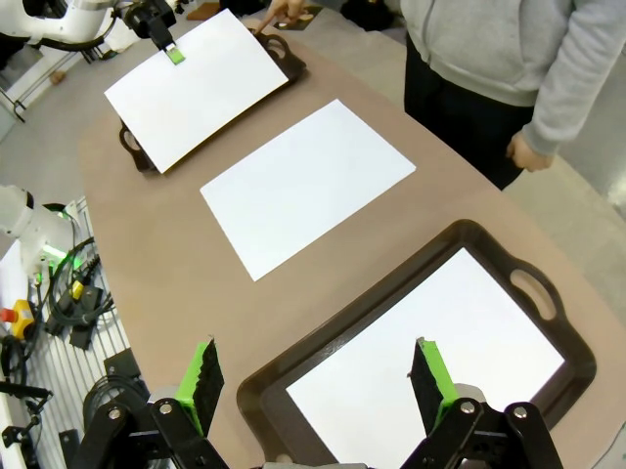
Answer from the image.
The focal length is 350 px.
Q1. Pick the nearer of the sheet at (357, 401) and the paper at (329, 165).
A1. sheet

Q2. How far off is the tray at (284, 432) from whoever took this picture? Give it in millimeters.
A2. 395

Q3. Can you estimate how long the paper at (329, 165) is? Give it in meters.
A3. 0.29

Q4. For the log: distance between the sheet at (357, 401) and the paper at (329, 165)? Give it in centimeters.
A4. 35

